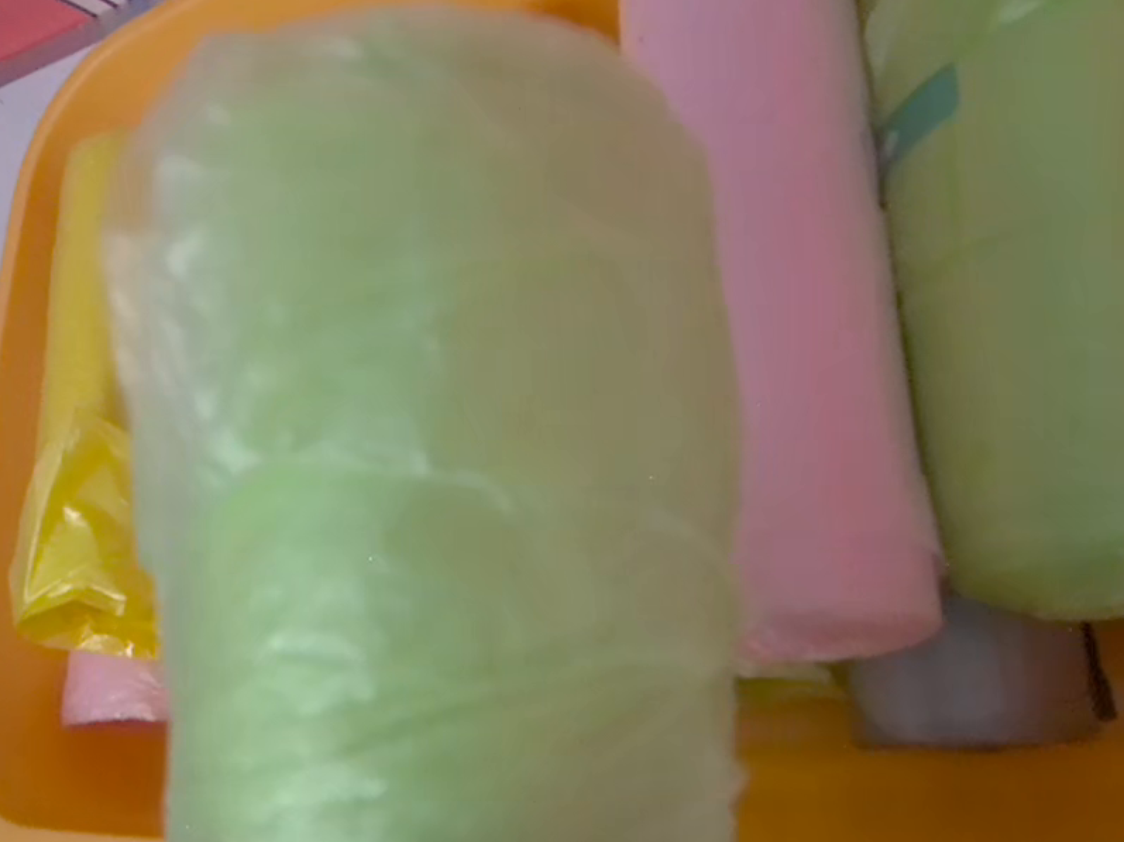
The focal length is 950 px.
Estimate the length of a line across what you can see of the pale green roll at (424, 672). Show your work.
Physical size ≈ 4.3 cm
Edge pixels: (170, 691), (730, 651)
Apparent size = √((730 - 170)² + (691 - 651)²) = 561 px
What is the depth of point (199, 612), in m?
0.07
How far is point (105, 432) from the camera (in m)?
0.24
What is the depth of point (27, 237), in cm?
32.6
